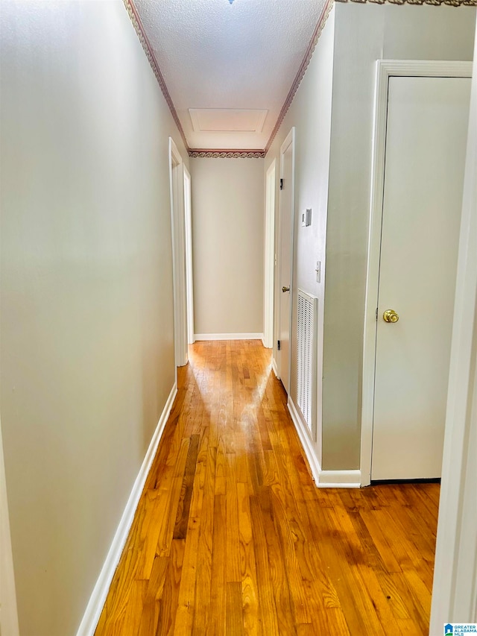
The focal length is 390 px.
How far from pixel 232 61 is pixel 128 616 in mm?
2846

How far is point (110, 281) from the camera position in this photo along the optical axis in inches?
59.9

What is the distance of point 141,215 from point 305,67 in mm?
1377

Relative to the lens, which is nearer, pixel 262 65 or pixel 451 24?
pixel 451 24

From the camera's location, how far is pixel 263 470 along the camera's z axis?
2.24 meters

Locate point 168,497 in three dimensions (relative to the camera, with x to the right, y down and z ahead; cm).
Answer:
(-35, 91, 199)

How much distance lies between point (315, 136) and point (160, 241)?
45.9 inches

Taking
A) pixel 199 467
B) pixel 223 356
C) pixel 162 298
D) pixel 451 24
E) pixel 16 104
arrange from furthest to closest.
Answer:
pixel 223 356 > pixel 162 298 > pixel 199 467 > pixel 451 24 > pixel 16 104

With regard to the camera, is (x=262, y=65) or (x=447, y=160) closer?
(x=447, y=160)

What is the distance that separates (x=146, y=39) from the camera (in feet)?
7.06

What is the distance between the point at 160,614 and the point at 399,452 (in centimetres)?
137

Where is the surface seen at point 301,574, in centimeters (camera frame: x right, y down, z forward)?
(24, 99, 152)

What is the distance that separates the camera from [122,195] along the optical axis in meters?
1.70

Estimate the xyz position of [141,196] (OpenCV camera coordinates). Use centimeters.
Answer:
(-51, -64, 207)

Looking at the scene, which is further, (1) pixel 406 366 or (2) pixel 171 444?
(2) pixel 171 444

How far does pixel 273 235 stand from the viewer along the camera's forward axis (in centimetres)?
440

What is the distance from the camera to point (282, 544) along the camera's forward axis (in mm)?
1670

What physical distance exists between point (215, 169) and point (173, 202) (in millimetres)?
1722

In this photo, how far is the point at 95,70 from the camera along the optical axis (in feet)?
4.44

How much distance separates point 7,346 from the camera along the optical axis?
0.80m

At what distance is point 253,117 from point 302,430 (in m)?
2.75

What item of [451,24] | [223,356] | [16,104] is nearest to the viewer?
[16,104]

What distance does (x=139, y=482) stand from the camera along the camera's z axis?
6.58ft
